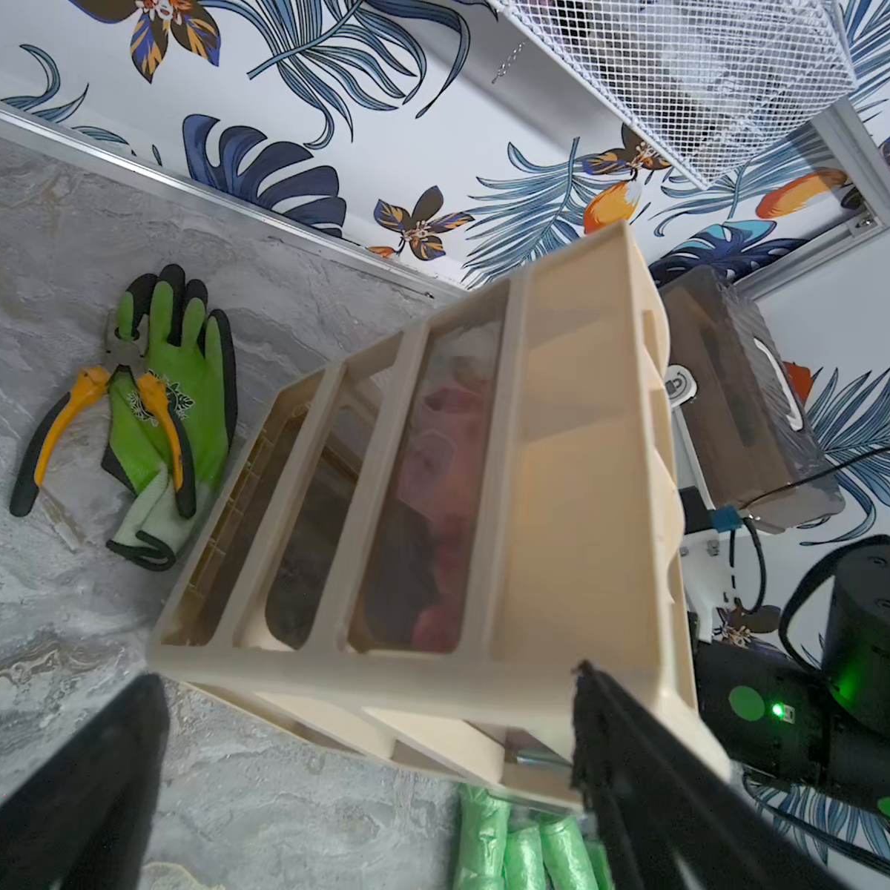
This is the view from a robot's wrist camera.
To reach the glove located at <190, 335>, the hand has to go left.
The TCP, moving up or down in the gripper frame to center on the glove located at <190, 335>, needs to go 4.1 centimetres down.
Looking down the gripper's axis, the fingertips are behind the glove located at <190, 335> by 34.1 centimetres.
